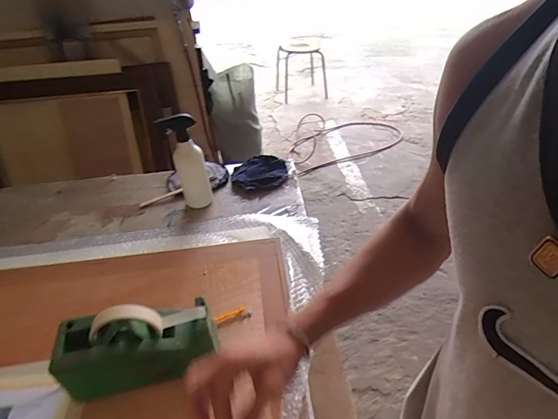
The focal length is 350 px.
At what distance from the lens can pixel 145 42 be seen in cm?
188.9

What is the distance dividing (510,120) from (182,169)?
0.76m

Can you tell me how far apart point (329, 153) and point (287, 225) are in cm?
198.7

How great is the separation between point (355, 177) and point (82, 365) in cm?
222.1

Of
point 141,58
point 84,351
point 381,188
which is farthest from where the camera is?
point 381,188

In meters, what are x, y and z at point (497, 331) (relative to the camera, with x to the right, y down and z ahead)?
(0.118, 0.066, 0.190)

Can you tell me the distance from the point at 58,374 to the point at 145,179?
66.5cm

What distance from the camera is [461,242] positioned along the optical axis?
21.5 cm

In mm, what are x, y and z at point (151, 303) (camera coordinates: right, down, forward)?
(-225, 165, 620)

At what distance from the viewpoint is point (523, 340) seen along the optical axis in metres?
0.18

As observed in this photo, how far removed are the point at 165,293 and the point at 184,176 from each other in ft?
1.09

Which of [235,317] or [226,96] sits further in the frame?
[226,96]

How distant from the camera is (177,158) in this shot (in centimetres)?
82.3

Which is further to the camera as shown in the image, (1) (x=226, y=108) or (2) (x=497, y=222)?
(1) (x=226, y=108)

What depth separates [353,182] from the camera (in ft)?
8.01

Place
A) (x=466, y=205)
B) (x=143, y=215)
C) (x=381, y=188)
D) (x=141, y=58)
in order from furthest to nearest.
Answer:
1. (x=381, y=188)
2. (x=141, y=58)
3. (x=143, y=215)
4. (x=466, y=205)

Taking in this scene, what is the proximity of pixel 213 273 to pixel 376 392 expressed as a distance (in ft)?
3.21

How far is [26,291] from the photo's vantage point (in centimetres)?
65.5

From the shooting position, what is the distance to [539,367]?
16.9 centimetres

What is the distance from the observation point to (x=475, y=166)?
20.9 centimetres

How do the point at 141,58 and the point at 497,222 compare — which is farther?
the point at 141,58

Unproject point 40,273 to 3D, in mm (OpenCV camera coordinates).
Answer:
(-465, 125, 686)

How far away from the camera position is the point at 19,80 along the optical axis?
152.0cm
